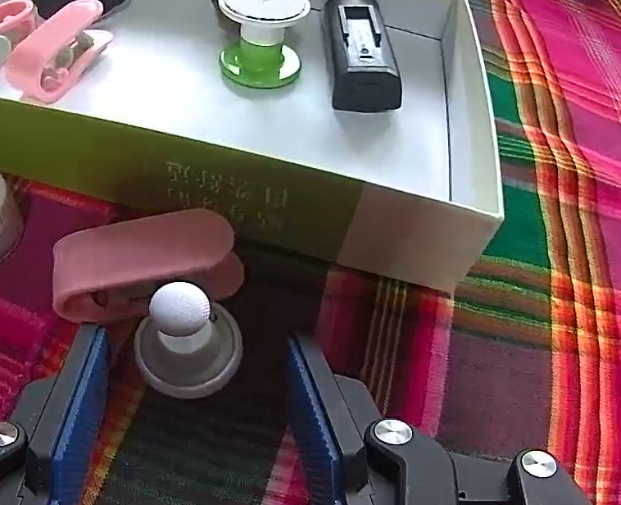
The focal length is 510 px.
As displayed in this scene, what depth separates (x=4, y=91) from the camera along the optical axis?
167mm

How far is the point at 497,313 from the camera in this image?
148 mm

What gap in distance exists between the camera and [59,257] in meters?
0.114

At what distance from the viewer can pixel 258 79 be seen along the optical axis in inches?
7.23

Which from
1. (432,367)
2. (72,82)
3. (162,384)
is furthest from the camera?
(72,82)

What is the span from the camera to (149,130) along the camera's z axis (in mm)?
116

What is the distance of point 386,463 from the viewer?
3.15 inches

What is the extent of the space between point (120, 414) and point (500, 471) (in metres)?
0.088

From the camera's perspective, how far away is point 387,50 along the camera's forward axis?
0.181 meters

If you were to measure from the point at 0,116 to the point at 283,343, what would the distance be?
103 mm

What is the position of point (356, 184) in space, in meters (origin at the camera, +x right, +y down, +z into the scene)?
(0.011, -0.016, 0.119)

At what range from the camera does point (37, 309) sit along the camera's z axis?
0.124 m

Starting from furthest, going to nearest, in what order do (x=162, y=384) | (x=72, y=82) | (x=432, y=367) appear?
(x=72, y=82) → (x=432, y=367) → (x=162, y=384)

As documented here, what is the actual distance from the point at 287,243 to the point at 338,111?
0.069 m

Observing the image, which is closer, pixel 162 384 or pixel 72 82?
pixel 162 384

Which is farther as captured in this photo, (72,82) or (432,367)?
(72,82)

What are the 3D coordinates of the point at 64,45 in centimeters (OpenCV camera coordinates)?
(-8.7, -7.6, 15.7)

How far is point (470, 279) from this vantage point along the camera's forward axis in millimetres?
153

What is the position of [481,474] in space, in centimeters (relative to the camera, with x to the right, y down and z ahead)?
(3.3, 3.9, 8.1)

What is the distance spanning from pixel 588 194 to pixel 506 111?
5.3 centimetres

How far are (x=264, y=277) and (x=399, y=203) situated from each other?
0.146 ft

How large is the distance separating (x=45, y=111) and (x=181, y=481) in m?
0.101

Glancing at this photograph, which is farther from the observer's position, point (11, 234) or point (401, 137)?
point (401, 137)
